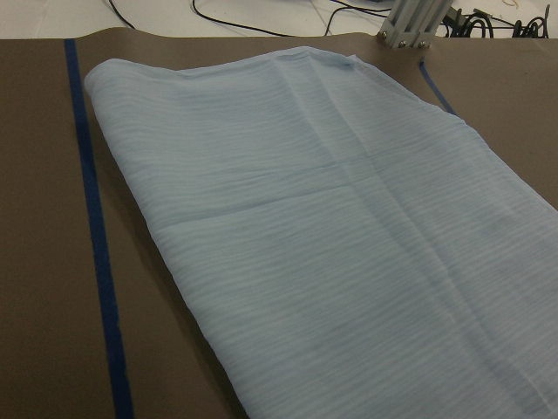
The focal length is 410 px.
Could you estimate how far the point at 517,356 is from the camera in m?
0.31

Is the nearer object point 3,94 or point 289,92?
point 3,94

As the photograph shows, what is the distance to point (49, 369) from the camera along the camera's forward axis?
23.9 centimetres

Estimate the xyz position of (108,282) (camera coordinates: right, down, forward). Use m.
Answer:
(-0.116, 0.048, 0.276)

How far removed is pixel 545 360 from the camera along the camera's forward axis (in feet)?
1.04

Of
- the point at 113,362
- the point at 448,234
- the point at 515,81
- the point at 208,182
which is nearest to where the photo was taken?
the point at 113,362

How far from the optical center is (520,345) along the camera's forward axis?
0.32 meters

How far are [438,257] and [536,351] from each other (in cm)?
10.2

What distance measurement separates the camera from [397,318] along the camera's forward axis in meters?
0.31

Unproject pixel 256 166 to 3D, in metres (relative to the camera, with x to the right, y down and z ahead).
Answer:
(-0.020, -0.041, 0.363)

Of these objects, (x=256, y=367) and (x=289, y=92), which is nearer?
(x=256, y=367)

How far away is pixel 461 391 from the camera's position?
0.937 feet

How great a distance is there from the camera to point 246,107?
1.315 ft

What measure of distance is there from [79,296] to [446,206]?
0.32 metres

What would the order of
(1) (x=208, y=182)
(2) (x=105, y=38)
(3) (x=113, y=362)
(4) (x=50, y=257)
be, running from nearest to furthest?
(3) (x=113, y=362)
(4) (x=50, y=257)
(1) (x=208, y=182)
(2) (x=105, y=38)

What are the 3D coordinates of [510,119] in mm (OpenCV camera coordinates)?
(286, -115, 500)

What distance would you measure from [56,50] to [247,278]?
0.29 metres

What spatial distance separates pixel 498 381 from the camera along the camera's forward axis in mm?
297

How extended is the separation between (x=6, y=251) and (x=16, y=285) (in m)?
0.03

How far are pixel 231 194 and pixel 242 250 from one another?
53 mm

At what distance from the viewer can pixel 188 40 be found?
0.44m

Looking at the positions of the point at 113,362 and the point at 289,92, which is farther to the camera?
the point at 289,92

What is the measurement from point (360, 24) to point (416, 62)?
0.28m
